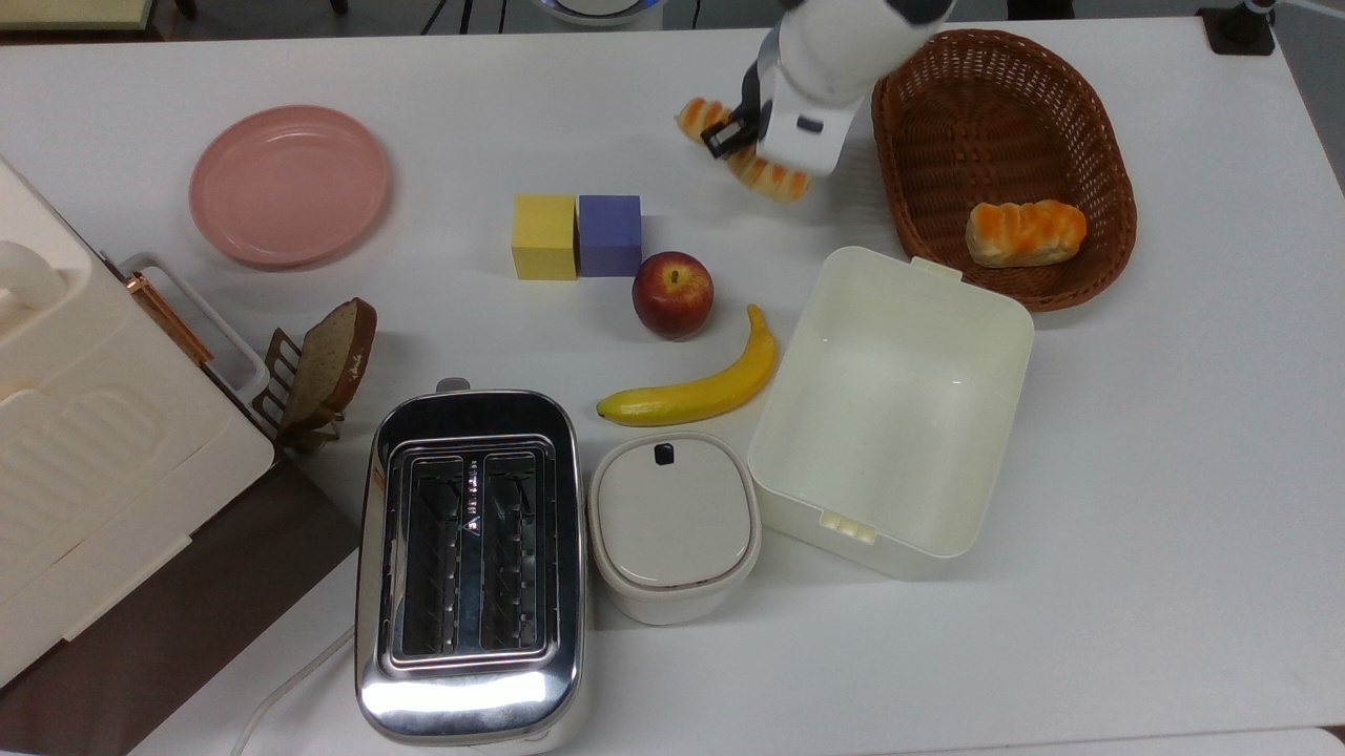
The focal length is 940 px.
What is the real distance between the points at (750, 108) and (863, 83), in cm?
12.8
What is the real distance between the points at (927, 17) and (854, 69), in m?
0.066
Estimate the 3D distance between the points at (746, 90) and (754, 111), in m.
0.019
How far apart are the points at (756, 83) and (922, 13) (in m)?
0.191
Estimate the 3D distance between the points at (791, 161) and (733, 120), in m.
0.117
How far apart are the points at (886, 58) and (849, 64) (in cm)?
2.7
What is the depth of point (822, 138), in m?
0.735
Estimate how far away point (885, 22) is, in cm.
61.1
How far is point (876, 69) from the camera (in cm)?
66.1
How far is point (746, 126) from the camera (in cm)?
82.0
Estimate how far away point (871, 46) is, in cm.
63.2
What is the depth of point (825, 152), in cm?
73.9
